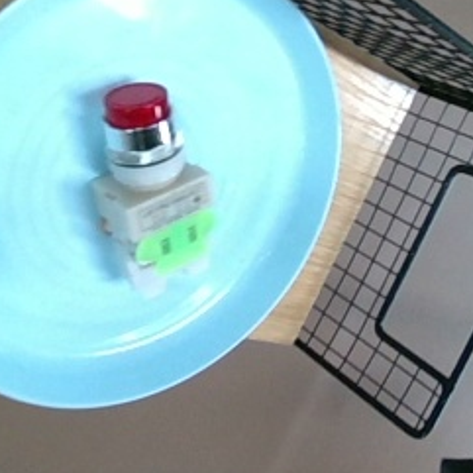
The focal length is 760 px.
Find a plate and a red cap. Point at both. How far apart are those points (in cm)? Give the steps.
Plate: at (22, 295), depth ≈ 29.1 cm
Red cap: at (136, 105), depth ≈ 26.6 cm
Gap in the image plane ≈ 8.5 cm
Depth gap = 29.1 − 26.6 = 2.5 cm
Distance = √(gap in the image plane² + depth gap²) = √(8.5² + 2.5²) = 8.9 cm
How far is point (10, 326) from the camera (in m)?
0.290
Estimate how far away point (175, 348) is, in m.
0.338
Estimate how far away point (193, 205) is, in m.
0.288
